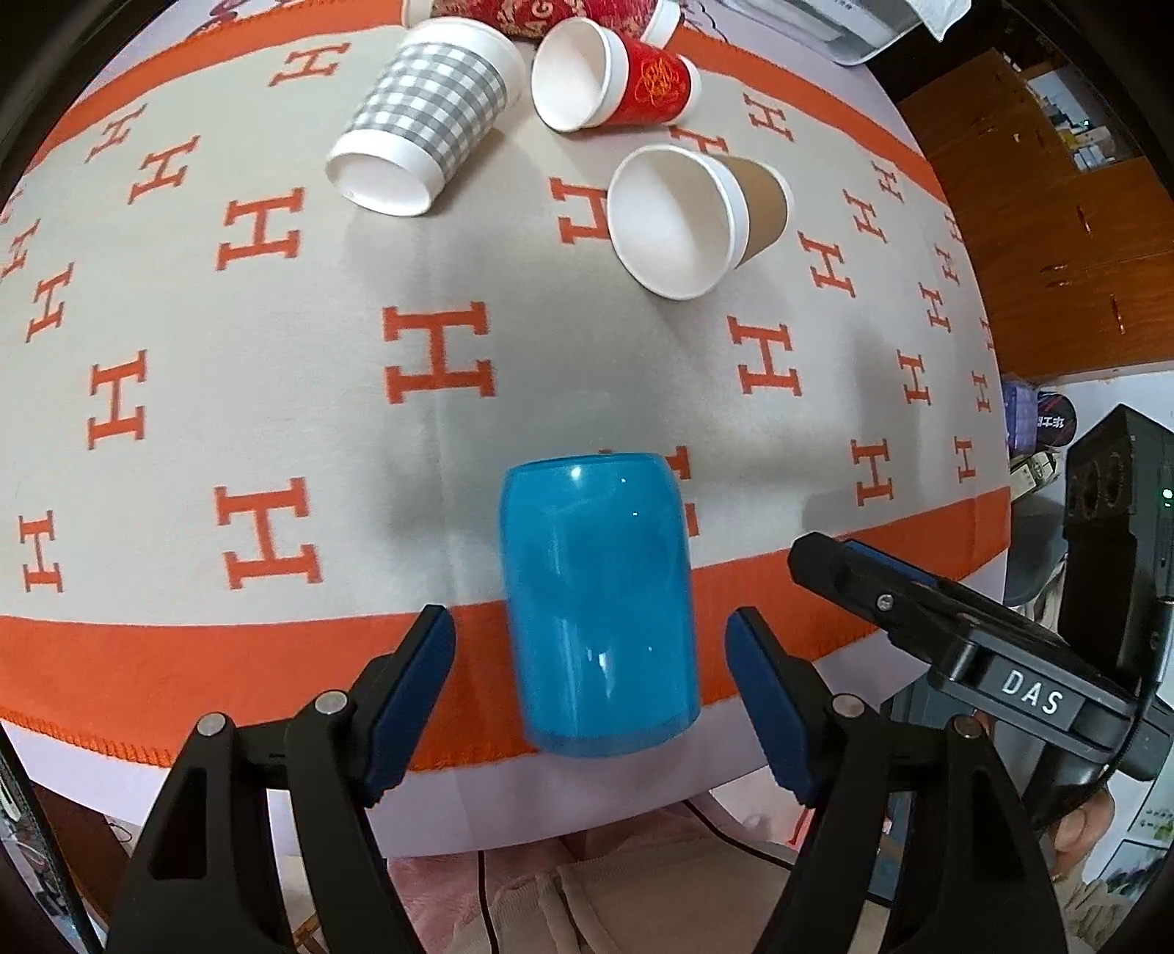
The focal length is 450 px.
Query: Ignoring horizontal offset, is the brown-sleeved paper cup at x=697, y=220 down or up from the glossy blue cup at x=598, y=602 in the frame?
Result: up
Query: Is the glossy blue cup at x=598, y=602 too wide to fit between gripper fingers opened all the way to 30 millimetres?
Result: Yes
